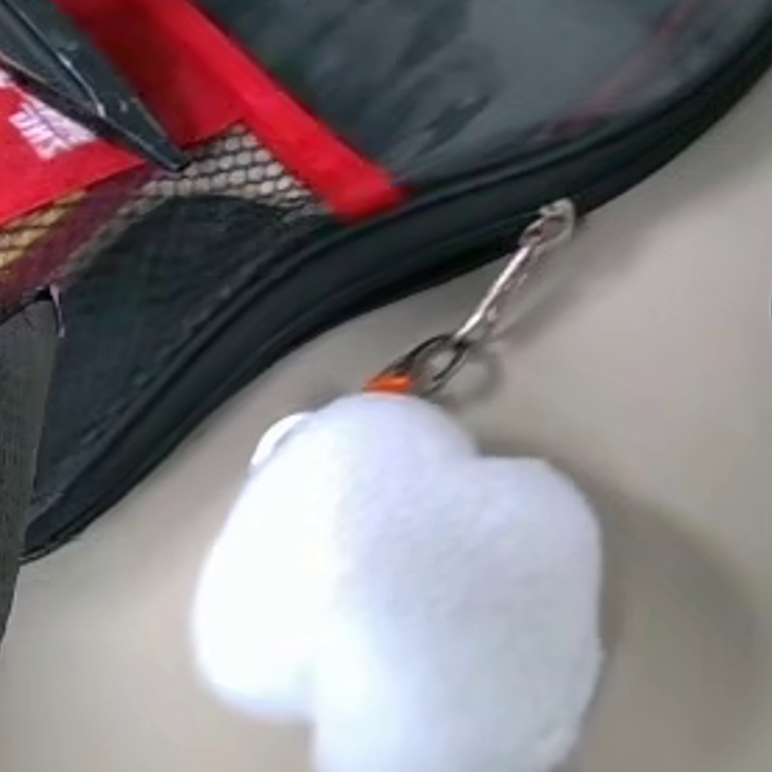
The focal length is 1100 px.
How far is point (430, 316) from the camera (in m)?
0.219
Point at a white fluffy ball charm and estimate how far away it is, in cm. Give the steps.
Position in the image: (402, 581)
Endpoints: (215, 543), (590, 509)
Size in the image = √((590 - 215)² + (543 - 509)²) = 377 px
Actual size ≈ 6.7 cm
Distance = focal length × actual size / size in the image = 1100 × 6.7 / 377 = 19.5 cm
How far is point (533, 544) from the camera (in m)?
0.185
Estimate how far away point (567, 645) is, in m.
0.174
